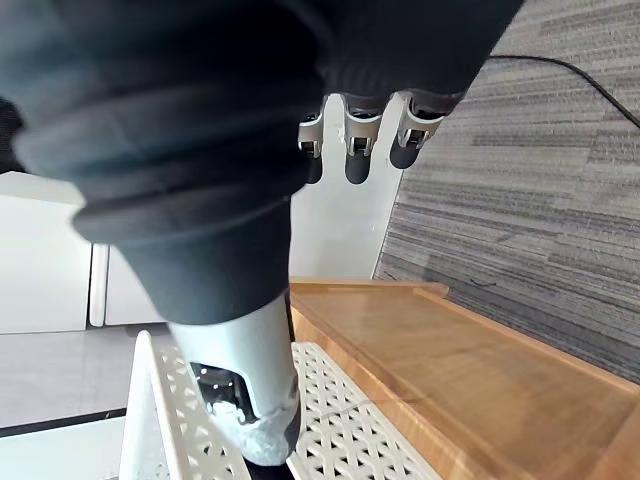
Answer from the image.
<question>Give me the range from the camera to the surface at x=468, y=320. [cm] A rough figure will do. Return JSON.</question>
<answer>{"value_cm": 46}</answer>
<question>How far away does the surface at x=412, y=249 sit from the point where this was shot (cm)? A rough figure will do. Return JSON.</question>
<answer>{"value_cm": 76}</answer>
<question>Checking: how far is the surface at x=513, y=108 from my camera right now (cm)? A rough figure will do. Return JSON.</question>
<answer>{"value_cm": 58}</answer>
